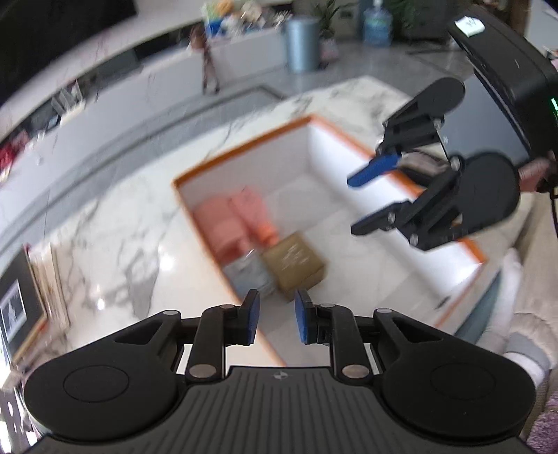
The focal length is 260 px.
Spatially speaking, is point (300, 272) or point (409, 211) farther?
point (300, 272)

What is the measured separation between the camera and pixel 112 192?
0.461 meters

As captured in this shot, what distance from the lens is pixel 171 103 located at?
1410mm

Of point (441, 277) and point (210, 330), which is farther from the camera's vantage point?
point (441, 277)

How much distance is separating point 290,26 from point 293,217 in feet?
5.283

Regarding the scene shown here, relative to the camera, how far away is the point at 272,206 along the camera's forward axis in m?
0.390

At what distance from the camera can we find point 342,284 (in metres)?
0.318

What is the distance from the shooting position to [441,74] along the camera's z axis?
1577mm

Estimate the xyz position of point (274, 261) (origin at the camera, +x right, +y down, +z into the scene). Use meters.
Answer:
(-0.005, 0.033, 0.296)

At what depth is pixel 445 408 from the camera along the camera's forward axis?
0.039m

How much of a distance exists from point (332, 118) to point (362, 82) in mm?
235

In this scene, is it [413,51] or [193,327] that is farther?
[413,51]

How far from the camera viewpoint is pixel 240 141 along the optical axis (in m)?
0.500

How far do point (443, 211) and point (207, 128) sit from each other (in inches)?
52.15

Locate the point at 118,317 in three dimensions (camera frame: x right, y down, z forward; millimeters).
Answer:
(-235, 123, 314)

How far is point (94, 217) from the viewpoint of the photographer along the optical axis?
0.430 metres

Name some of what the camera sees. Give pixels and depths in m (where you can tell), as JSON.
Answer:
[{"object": "clear grey box", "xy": [248, 276]}, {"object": "grey bin", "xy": [302, 45], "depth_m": 1.399}, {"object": "gold box", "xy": [293, 262], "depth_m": 0.293}, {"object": "marble counter", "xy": [115, 238], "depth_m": 0.394}]

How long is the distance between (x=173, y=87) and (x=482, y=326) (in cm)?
176.7
